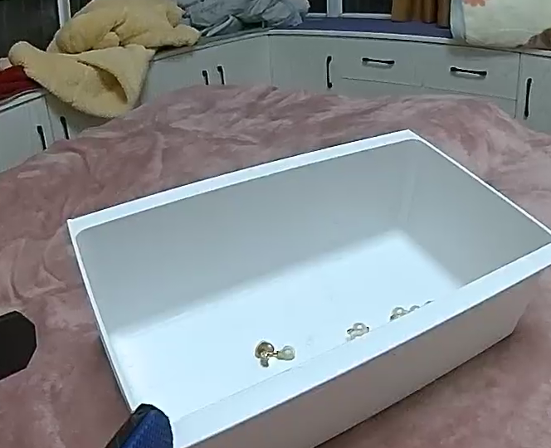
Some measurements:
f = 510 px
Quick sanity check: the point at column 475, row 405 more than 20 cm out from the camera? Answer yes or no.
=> Yes
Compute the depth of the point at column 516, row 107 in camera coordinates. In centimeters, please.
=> Approx. 155.4 cm
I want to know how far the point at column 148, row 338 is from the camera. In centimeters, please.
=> Approx. 37.3 cm
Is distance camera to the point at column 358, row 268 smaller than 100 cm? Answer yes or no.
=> Yes
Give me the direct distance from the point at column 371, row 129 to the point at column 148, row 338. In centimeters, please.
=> Approx. 42.6 cm
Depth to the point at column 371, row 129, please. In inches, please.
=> Approx. 26.3 in
